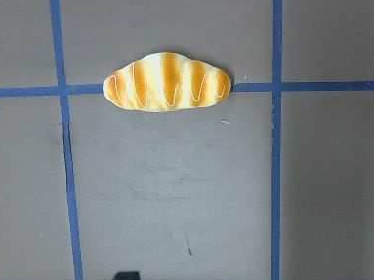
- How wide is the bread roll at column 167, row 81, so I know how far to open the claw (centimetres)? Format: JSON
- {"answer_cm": 6.2}
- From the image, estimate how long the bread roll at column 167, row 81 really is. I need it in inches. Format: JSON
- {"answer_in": 5.3}
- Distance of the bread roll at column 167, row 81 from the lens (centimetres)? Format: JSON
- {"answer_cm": 47.3}
